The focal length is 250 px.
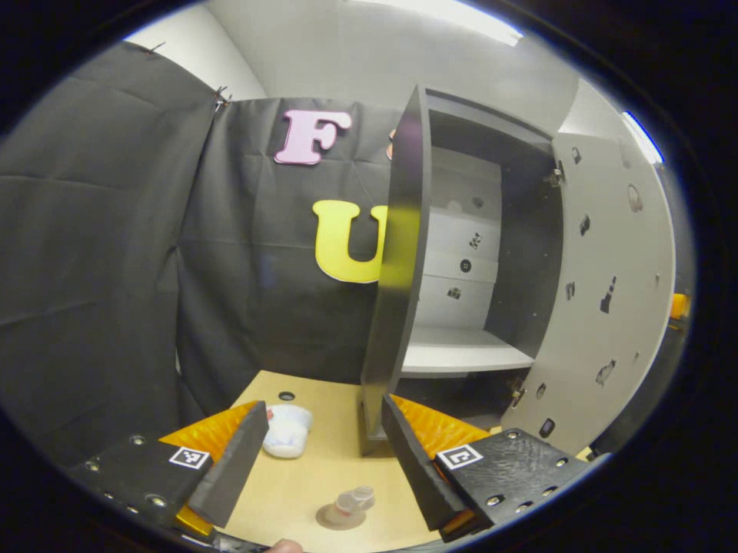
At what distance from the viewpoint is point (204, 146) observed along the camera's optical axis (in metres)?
0.74

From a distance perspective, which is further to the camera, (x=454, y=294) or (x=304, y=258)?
(x=304, y=258)

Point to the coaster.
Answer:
(334, 519)

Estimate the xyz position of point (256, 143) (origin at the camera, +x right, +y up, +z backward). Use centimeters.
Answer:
(-43.9, 64.5, -80.5)

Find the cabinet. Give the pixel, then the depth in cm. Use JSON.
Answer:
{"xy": [472, 253], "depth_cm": 73.2}

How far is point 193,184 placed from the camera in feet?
2.41

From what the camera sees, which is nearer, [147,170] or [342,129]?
[147,170]

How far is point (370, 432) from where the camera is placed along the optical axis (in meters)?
0.45

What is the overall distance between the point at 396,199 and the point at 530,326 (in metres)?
0.51

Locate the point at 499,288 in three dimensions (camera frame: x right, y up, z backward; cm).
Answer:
(42.3, -4.0, -71.1)

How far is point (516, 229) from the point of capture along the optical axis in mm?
645

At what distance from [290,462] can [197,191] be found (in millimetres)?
1097

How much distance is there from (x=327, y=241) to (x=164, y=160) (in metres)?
0.74

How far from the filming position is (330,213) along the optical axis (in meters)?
0.85

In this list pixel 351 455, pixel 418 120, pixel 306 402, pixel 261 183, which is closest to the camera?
pixel 418 120

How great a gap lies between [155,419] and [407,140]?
1334mm

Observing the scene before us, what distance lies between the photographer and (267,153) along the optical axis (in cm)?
82.3

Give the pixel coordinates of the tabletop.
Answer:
[310,491]

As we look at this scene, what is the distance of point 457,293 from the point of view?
736mm

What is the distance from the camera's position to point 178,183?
66.3 cm
